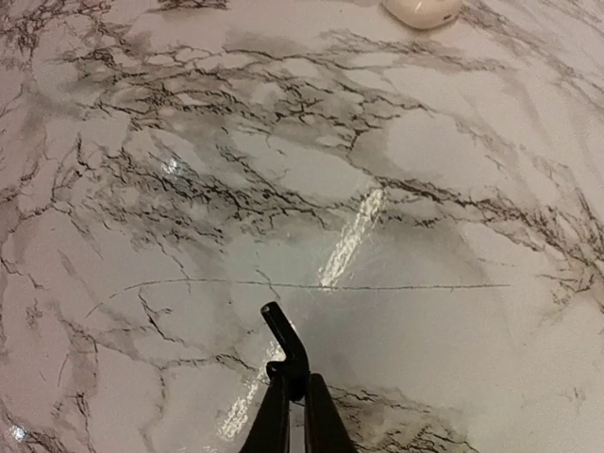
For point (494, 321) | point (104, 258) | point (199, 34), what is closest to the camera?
point (494, 321)

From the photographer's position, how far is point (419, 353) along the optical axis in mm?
127

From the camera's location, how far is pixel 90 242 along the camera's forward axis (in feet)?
0.502

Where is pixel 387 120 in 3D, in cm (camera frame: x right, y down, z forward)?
(4.8, -5.3, 15.8)

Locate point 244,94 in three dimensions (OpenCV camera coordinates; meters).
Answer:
(-0.027, -0.071, 0.168)

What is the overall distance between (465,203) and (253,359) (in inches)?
4.82

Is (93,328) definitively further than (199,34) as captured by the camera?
No

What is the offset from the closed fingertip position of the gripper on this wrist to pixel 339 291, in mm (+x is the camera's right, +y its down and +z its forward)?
(18, -23, 44)

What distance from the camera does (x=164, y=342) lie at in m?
0.137

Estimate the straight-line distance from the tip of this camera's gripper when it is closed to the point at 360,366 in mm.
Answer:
45

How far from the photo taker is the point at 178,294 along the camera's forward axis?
0.142 m

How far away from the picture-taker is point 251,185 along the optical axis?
0.153 m

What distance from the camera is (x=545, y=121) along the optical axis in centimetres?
15.2

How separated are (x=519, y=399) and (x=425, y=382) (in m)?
0.055

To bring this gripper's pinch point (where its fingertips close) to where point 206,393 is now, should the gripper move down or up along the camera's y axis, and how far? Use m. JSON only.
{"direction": "down", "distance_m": 0.024}

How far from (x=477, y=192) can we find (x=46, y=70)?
326mm

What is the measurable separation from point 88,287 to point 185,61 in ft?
0.477

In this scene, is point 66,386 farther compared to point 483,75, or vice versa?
point 483,75

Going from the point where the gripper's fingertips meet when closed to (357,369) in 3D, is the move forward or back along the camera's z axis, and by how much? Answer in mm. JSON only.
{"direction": "forward", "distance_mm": 34}

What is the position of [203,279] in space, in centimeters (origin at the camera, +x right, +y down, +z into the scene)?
(-4.1, 2.5, 14.3)

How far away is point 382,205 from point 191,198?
0.092m

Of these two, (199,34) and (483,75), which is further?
(199,34)

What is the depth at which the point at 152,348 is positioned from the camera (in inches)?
5.36

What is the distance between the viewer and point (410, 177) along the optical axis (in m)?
0.149

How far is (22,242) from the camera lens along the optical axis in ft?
0.516

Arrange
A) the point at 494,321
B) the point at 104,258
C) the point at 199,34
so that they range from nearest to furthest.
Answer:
the point at 494,321 → the point at 104,258 → the point at 199,34

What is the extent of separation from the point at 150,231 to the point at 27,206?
10.5 centimetres
